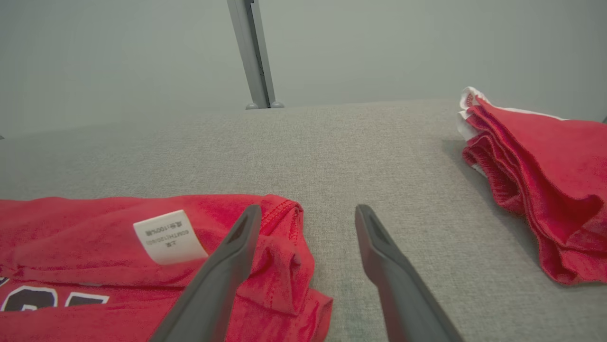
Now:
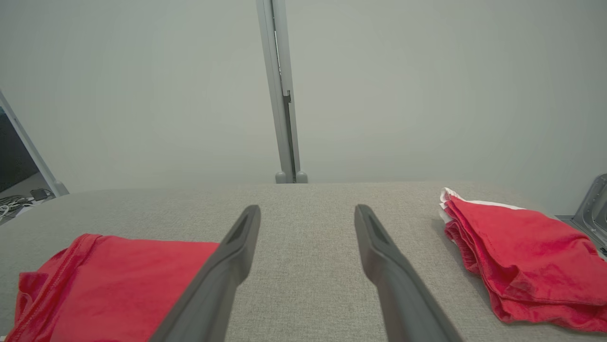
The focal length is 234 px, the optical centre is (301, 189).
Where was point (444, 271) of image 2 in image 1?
[464, 209]
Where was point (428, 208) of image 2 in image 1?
[436, 126]
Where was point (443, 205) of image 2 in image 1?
[464, 113]
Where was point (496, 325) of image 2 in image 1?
[547, 288]
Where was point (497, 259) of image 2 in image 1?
[558, 186]
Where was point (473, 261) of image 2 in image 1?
[511, 193]
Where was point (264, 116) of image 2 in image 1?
[223, 27]
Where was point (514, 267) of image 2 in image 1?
[593, 198]
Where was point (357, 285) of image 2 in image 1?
[333, 236]
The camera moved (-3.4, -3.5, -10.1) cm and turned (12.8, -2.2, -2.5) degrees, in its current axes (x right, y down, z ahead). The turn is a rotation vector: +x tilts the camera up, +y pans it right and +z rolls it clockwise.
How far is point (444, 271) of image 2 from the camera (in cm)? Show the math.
In image 1: (464, 209)
Lens distortion: small
Without the rotation = (464, 209) rotated by (-12.8, 2.2, 2.5) degrees = (484, 273)
Shift in x = 484 − 444 = 40 px
Pixels from centre = 484 − 301 = 183 px
Depth = (focal length × move right − pixels from centre × move ahead) ÷ shift = (234 × (-3.4) − 183 × (-10.1)) ÷ 40 = (-795.6 − (-1848.3)) ÷ 40 = 1052.7 ÷ 40 = 26.3 cm
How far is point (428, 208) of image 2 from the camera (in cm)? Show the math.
In image 1: (436, 126)
Lens distortion: small
Without the rotation = (436, 126) rotated by (-12.8, 2.2, 2.5) degrees = (445, 185)
Shift in y = 185 − 208 = -23 px
Pixels from centre = 185 − 189 = -4 px
Depth = (focal length × move down − pixels from centre × move ahead) ÷ shift = (234 × (-3.5) − (-4) × (-10.1)) ÷ (-23) = (-819 − 40.4) ÷ (-23) = -859.4 ÷ (-23) = 37.4 cm
